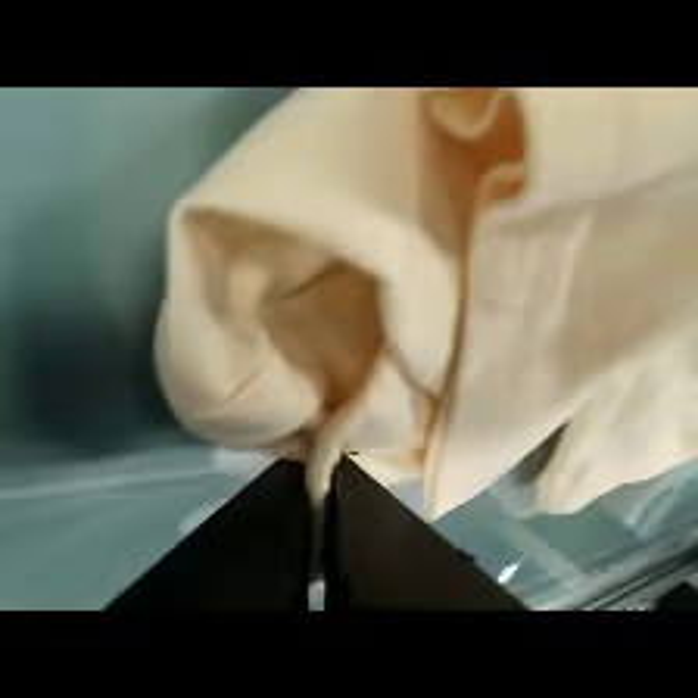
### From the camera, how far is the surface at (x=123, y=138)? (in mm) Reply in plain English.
The scene depth at the surface at (x=123, y=138) is 106 mm.

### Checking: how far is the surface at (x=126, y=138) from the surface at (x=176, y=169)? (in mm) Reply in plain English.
The surface at (x=176, y=169) lies at a distance from the surface at (x=126, y=138) of about 10 mm.

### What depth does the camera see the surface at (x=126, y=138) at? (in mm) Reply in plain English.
Looking through the camera, the surface at (x=126, y=138) is about 106 mm away.

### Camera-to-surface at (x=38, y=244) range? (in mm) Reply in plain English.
The distance between the lens and the surface at (x=38, y=244) is 109 mm.

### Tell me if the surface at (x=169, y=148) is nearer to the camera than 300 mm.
Yes.

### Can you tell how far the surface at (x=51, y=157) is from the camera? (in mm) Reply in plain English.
The z-distance from the camera to the surface at (x=51, y=157) is 102 mm.

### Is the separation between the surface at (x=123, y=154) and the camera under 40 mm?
No.

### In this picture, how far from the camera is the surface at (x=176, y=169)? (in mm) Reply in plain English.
From the lens, the surface at (x=176, y=169) is about 113 mm away.

